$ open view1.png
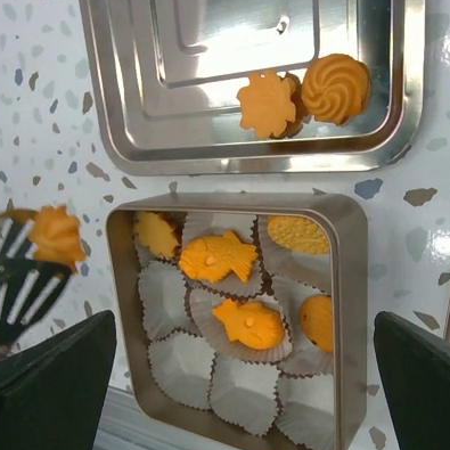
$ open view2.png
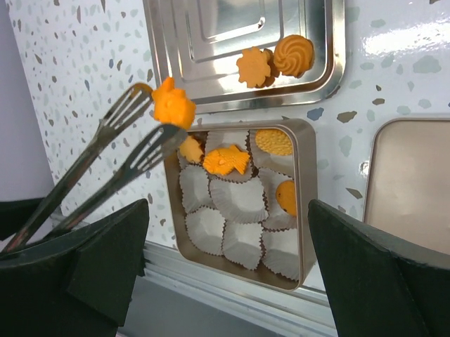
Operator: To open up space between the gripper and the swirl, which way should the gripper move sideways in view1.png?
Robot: Left
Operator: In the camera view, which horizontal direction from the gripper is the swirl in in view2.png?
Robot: Right
